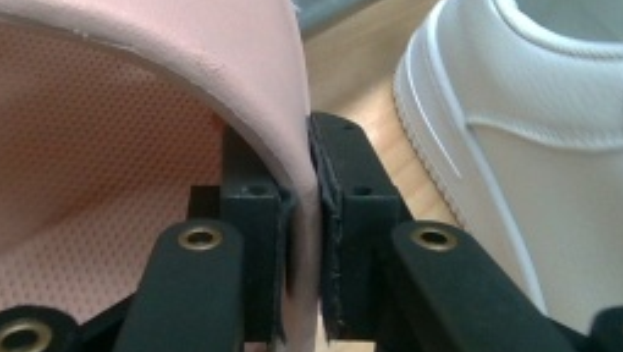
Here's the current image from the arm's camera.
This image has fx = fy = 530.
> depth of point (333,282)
Estimated at 0.086 m.
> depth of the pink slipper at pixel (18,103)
Estimated at 0.149 m.
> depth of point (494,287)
Estimated at 0.068 m.
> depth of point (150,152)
Estimated at 0.161 m.
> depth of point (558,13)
Estimated at 0.219 m.
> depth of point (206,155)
Estimated at 0.163 m.
